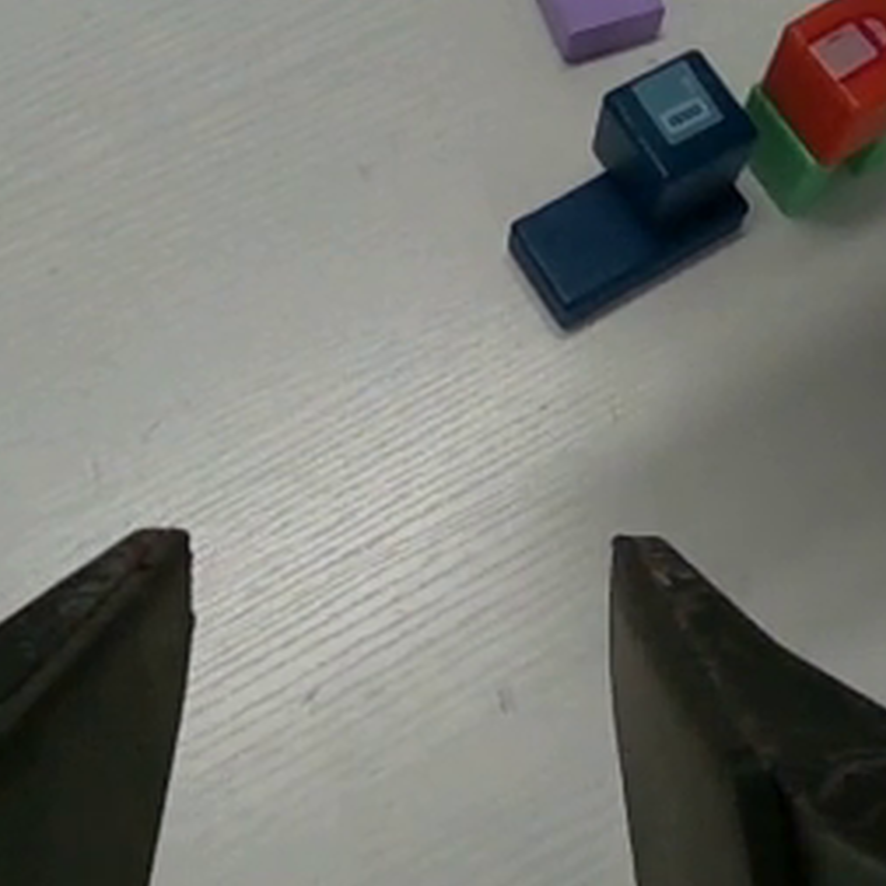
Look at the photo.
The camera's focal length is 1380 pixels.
[request] In standard pixel coordinates, does the red-orange block @ (856, 71) have a smaller x-coordinate than the cube @ (674, 134)?
[reply] no
[request] When the cube @ (674, 134) is spotted before the red-orange block @ (856, 71) during a straight side-to-side glance across the photo, toward which side, left or right, is the glance moving?
[reply] right
